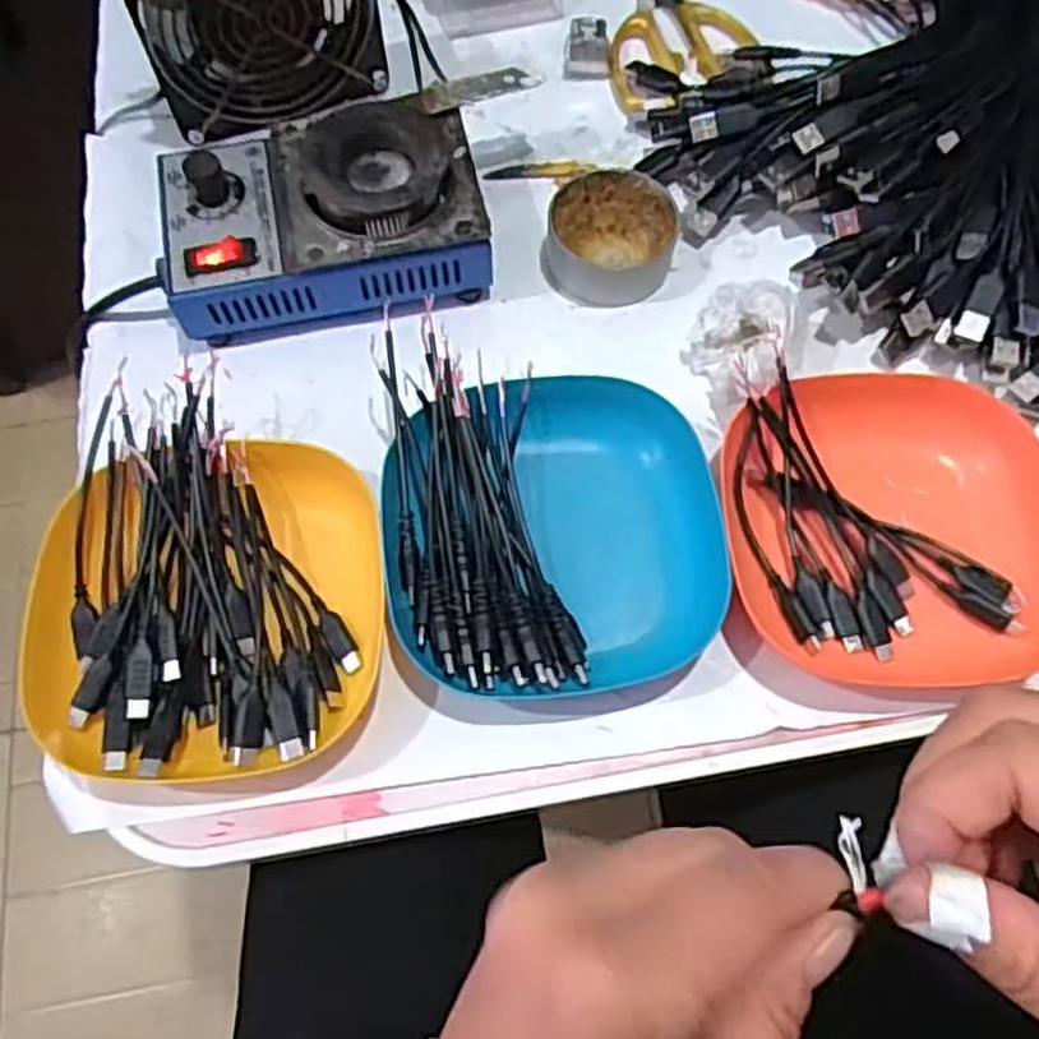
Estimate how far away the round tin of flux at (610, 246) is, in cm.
45.9
